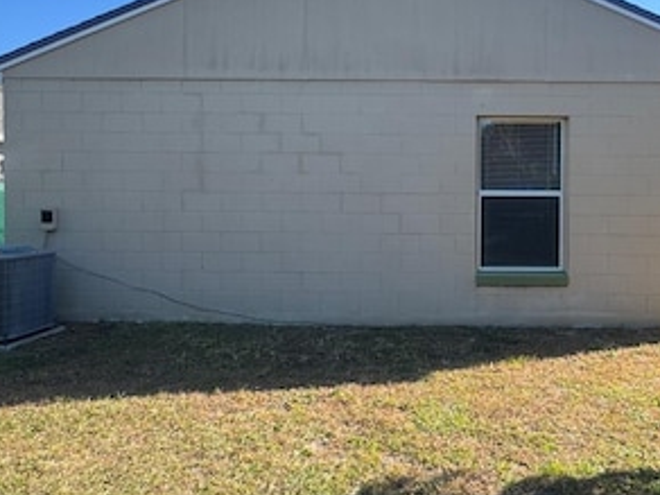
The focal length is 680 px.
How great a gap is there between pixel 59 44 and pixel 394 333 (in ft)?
16.4

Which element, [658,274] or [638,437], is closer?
[638,437]

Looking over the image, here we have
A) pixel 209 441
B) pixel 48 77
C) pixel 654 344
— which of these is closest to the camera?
pixel 209 441

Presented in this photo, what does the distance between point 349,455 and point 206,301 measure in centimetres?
424

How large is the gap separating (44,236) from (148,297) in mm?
1391

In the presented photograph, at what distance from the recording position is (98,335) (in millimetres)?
7615

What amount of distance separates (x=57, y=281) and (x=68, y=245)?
43 centimetres

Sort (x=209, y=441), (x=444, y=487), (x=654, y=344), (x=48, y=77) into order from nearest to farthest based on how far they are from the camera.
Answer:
(x=444, y=487) → (x=209, y=441) → (x=654, y=344) → (x=48, y=77)

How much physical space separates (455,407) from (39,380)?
3491 millimetres

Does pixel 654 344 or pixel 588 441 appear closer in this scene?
pixel 588 441

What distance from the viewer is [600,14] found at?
733cm

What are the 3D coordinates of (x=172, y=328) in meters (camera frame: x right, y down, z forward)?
(-1.70, 0.89, 7.84)

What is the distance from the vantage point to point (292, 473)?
3.98 meters

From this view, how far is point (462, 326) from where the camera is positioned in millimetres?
7699

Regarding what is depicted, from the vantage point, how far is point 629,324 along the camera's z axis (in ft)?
24.8

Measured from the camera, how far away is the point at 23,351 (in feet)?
23.1

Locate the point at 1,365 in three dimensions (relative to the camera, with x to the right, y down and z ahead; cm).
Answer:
(-294, 105, 658)

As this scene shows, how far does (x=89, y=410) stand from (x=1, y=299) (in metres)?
2.45

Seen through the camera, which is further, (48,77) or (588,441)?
(48,77)

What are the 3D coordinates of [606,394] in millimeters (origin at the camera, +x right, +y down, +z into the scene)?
(2219, 1165, 5272)

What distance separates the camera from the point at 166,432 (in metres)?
4.72

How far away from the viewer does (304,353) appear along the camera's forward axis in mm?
6766

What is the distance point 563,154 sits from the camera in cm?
757
